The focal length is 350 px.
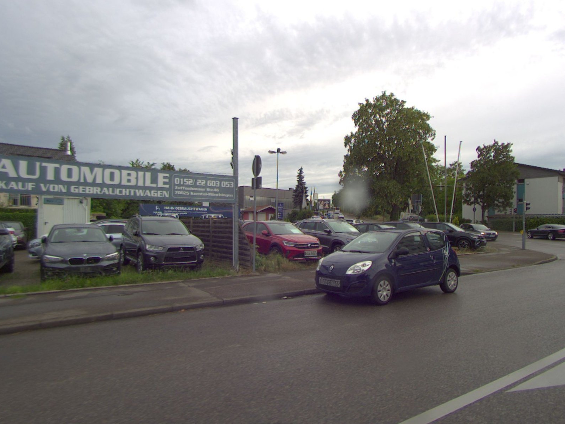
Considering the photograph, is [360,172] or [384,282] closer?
[384,282]

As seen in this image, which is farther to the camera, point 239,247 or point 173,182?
point 239,247

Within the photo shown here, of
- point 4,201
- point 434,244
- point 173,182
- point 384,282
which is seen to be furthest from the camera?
point 4,201

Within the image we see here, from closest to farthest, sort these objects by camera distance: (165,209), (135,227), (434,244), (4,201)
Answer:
(434,244) → (135,227) → (4,201) → (165,209)

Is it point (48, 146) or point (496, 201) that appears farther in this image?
point (496, 201)

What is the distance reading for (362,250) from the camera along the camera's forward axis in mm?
7203

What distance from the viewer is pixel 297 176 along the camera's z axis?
7738cm

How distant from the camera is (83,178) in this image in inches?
322

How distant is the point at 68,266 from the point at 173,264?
2497 mm

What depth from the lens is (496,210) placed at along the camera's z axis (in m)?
55.8

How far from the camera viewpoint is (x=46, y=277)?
7632mm

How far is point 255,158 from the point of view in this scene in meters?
9.93

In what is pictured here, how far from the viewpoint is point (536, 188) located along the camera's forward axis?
51.7m

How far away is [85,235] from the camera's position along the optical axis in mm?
10488

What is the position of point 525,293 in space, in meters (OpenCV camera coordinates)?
(5.33, 1.71, 7.74)

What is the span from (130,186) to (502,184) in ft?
182

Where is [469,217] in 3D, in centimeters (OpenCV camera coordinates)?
(3127, 84, 5886)

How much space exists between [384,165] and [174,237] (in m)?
34.8

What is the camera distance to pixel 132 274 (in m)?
8.49

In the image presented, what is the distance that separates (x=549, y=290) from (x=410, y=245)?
3238 millimetres

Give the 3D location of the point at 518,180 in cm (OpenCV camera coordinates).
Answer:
(3576, -454, 5353)

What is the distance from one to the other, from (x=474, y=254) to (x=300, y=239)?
9.49m

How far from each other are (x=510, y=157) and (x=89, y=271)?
58.1 metres
